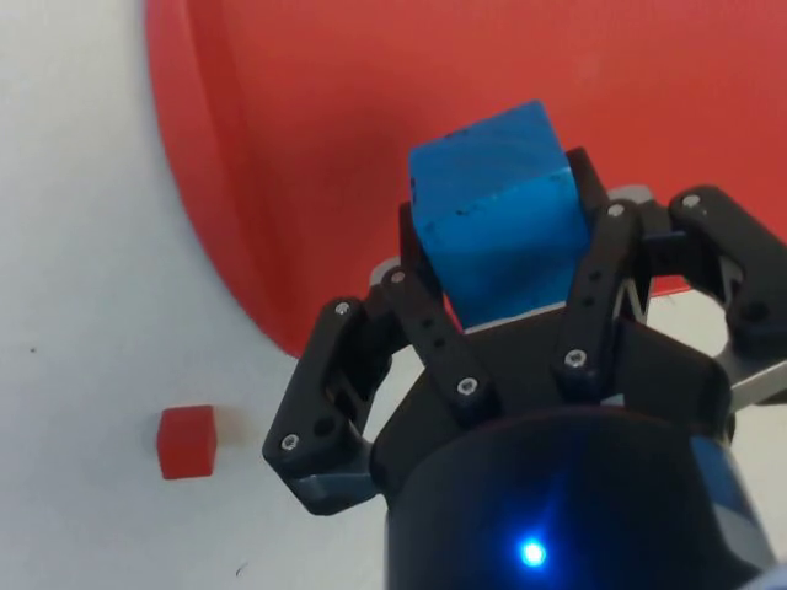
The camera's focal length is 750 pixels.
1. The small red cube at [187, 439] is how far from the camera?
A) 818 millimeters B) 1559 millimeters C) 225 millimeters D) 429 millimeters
D
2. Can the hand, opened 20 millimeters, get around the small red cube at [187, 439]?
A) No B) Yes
A
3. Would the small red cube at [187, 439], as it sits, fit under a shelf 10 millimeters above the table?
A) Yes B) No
B
